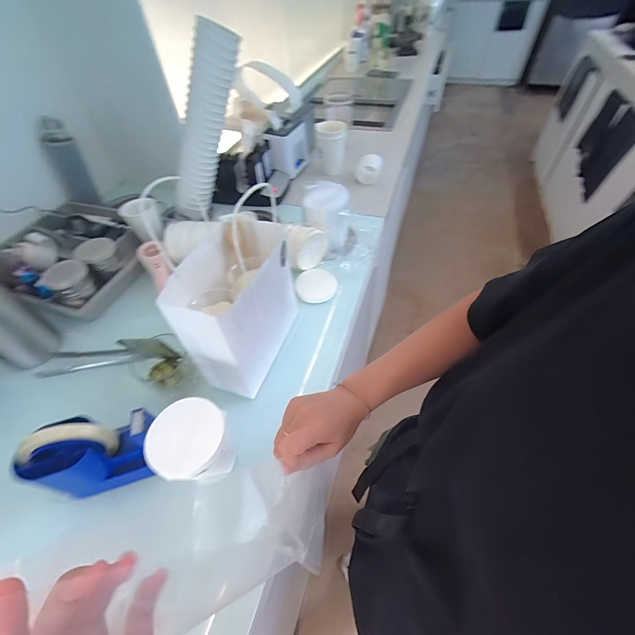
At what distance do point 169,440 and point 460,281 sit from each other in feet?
5.429

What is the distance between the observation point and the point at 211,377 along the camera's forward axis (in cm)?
48.5

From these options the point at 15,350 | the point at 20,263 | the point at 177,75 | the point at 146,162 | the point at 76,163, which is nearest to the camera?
the point at 15,350

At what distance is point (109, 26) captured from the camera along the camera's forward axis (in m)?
0.617

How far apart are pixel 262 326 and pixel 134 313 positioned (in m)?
0.376

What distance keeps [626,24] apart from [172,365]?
2657 millimetres

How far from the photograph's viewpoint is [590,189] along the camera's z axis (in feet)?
4.590

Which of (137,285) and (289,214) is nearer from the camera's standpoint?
(137,285)

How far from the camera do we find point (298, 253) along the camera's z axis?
2.018 ft

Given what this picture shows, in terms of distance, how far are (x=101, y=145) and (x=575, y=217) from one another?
183.6 cm

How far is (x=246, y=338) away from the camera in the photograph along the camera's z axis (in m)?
0.408

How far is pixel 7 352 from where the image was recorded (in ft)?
1.691

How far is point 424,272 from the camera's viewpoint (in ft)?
5.230

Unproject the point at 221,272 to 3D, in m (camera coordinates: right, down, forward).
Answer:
(-0.143, -0.068, 0.460)

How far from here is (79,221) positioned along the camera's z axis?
74.5cm

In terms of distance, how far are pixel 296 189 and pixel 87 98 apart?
0.546m

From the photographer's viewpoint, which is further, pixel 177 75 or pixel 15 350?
pixel 177 75

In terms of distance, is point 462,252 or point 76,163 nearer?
point 76,163

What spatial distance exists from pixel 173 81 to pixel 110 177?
0.397m

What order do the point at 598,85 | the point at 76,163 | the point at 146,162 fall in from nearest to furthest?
the point at 76,163
the point at 146,162
the point at 598,85

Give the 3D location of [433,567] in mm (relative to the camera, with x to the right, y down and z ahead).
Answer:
(96, 208, 257)

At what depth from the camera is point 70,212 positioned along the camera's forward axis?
775 millimetres

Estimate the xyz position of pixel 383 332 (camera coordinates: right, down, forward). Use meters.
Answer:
(0.317, 0.073, 1.478)
